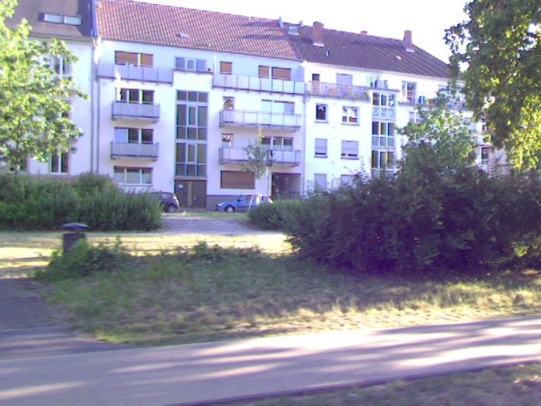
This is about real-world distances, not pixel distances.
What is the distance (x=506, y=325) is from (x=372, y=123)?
187ft

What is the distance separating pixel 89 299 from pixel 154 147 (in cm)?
4589

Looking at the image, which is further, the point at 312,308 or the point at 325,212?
the point at 325,212

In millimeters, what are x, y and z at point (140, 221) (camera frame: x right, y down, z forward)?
(-4848, 674, 27440)

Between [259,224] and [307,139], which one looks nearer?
[259,224]

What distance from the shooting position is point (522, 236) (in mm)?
10144

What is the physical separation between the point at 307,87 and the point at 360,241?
47930 mm

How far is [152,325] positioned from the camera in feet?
22.7

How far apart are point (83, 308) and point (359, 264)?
4.19 meters

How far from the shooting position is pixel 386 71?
2382 inches

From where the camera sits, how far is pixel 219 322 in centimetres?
715

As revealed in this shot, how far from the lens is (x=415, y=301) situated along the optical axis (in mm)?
8059

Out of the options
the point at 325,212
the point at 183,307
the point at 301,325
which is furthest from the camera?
the point at 325,212

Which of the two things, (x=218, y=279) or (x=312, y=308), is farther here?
(x=218, y=279)

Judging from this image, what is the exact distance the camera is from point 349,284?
28.6 feet

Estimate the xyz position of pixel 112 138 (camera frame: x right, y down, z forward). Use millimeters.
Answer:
(-11263, -4472, 52443)

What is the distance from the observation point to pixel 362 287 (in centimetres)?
867

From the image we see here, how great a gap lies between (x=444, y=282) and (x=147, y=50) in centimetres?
4761

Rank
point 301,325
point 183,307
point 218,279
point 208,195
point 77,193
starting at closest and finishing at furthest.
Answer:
point 301,325 < point 183,307 < point 218,279 < point 77,193 < point 208,195

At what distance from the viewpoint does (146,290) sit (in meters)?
8.28

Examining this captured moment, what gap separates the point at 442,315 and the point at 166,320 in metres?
2.94

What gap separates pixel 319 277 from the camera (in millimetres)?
9058

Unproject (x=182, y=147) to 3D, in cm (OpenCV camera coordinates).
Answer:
(-645, -404, 5358)
